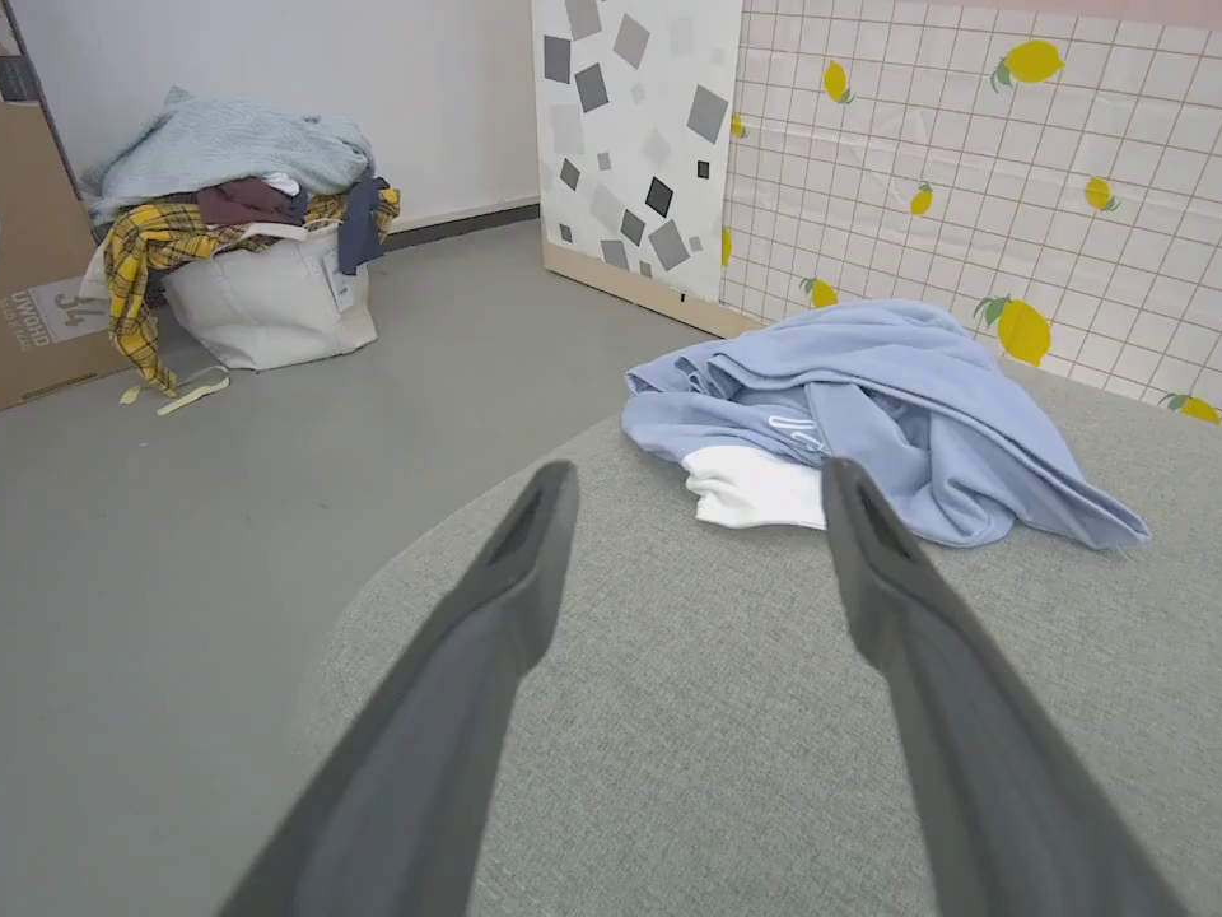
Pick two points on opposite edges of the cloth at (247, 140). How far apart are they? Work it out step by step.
Real size ~ 40.6 cm
Edge pixels: (111, 159), (357, 126)
Size in pixels = sqrt((357 - 111)**2 + (159 - 126)**2) = 248 px
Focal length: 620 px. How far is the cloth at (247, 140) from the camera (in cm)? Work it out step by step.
Distance from the camera = focal length * real size / size in pixels = 620 * 40.6 / 248 = 101.5 cm
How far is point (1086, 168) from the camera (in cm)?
81.7
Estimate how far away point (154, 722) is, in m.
0.594
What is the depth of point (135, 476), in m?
0.905
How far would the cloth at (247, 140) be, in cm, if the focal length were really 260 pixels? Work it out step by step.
Distance from the camera = focal length * real size / size in pixels = 260 * 40.6 / 248 = 42.6 cm
